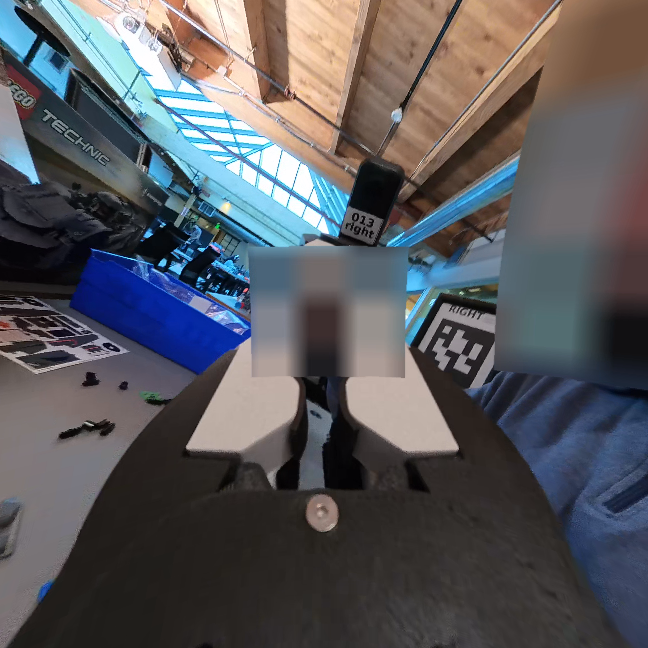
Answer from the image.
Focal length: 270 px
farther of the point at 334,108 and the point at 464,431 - The point at 334,108.
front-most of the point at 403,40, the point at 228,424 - The point at 228,424.
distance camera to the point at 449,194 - 385.8 cm.
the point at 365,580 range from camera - 4.1 cm.
